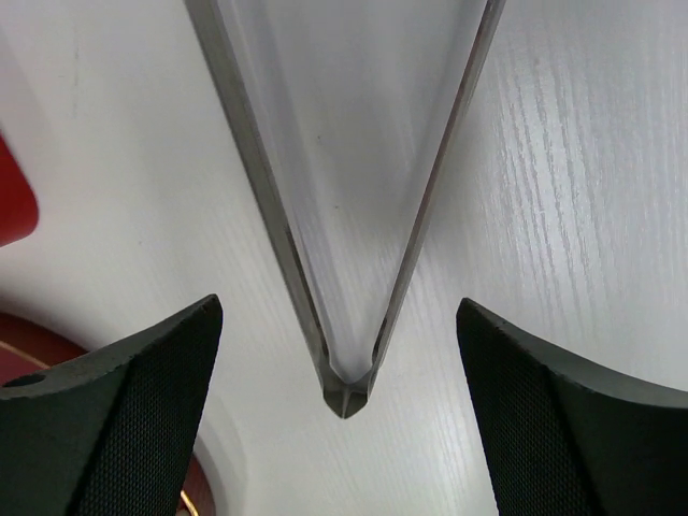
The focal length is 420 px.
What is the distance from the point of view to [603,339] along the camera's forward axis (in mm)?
186

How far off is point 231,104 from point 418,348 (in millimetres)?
139

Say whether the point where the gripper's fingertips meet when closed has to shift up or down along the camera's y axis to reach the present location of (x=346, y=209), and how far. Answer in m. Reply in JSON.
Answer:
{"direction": "up", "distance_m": 0.039}

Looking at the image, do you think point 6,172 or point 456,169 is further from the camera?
point 6,172

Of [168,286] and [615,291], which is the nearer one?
[615,291]

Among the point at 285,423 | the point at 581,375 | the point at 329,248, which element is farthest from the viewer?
the point at 285,423

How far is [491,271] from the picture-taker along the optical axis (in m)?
0.18

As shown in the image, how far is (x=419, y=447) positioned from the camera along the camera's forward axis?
0.23 metres

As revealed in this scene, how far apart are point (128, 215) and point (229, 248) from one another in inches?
2.09

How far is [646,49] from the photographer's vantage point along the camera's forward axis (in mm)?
142

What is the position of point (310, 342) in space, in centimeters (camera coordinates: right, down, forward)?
(-1.8, 4.3, 21.4)

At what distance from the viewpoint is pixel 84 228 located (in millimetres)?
212

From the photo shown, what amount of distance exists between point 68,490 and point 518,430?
9.1cm

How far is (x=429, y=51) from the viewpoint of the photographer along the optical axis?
154 millimetres

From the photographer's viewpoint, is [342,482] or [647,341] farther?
[342,482]

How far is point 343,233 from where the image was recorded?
188 mm

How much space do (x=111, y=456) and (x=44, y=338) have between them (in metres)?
0.20

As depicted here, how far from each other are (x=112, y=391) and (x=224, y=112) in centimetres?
13.0

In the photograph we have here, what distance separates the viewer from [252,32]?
16.2 centimetres

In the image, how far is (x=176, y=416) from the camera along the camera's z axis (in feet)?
0.36

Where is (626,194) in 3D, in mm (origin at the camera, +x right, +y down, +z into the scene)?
(108, -25, 161)

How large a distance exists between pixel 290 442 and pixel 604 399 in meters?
0.21

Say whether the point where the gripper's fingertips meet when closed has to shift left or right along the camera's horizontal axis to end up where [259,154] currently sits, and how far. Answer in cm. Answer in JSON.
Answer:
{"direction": "left", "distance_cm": 3.4}

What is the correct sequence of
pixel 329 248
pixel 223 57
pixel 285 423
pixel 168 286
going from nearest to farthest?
pixel 223 57 → pixel 329 248 → pixel 168 286 → pixel 285 423

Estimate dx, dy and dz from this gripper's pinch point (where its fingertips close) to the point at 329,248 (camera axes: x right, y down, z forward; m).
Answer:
(-0.005, -0.022, 0.042)

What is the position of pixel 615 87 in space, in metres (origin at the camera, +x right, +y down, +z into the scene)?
(0.096, -0.060, 0.148)

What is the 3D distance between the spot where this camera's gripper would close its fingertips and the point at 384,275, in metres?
0.05
